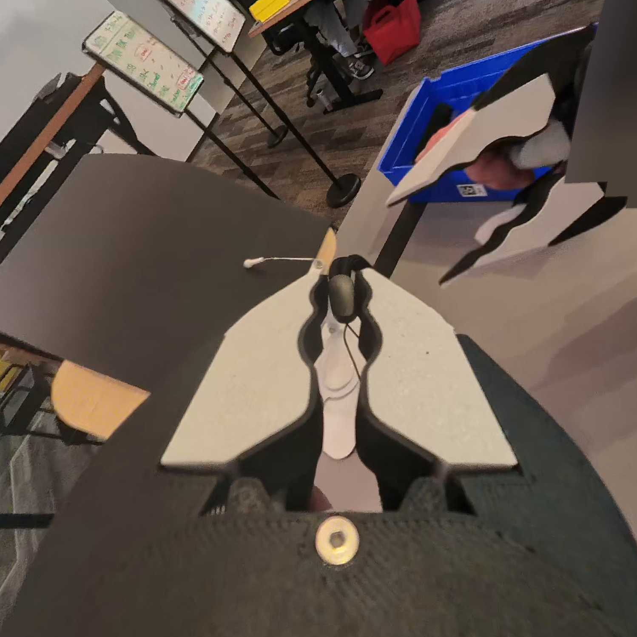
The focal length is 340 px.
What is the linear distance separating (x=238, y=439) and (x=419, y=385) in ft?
0.133

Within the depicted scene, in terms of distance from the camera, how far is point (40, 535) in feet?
8.357

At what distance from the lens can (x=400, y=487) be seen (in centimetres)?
7.4

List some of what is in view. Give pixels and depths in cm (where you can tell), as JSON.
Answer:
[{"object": "dark panel", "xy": [131, 270], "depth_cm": 44.7}, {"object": "blue bin", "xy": [418, 133]}, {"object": "grey table", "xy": [595, 336], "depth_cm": 36.2}, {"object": "thin black cord", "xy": [340, 294]}]

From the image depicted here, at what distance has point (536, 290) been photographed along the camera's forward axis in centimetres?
42.1

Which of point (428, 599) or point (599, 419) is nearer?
point (428, 599)

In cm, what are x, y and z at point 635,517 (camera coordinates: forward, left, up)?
(29.3, -28.1, -17.5)

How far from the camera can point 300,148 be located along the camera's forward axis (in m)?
2.686

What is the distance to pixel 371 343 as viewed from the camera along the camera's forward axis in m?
0.095

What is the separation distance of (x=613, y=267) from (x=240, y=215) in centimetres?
46.4

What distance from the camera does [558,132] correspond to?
7.44 inches

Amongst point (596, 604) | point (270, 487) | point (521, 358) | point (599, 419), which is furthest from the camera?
point (521, 358)

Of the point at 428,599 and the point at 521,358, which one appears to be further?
the point at 521,358

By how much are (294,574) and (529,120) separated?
0.222 metres

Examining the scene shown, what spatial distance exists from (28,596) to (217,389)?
40 millimetres

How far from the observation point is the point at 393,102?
7.032 feet

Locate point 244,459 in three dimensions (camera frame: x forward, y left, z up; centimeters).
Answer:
(6.6, 1.3, -2.6)

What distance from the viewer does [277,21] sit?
202.9 cm
